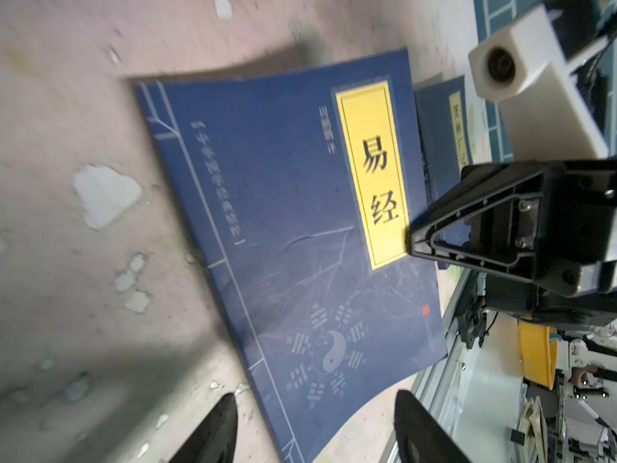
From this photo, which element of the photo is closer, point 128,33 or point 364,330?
point 128,33

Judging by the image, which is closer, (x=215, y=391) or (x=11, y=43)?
(x=11, y=43)

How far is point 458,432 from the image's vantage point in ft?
1.083

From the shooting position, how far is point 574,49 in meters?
0.121

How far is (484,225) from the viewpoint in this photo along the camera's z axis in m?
0.151

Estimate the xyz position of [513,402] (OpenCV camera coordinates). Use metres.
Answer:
(0.530, 0.411, 0.621)

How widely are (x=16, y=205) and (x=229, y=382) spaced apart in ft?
0.319

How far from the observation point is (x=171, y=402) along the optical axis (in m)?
0.102

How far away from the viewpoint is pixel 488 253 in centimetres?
14.7

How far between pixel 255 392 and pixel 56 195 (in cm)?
10.9

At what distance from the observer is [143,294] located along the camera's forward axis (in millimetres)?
99

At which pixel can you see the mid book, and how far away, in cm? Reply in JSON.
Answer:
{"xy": [283, 224], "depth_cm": 12.0}

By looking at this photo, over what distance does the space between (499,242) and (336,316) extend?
0.101m

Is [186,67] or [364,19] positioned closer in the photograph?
[186,67]

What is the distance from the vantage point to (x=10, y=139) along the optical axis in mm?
81

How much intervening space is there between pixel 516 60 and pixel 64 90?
0.606 feet

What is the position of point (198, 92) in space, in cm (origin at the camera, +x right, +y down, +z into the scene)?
(-4.4, -5.1, 10.9)

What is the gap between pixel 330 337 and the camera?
134mm
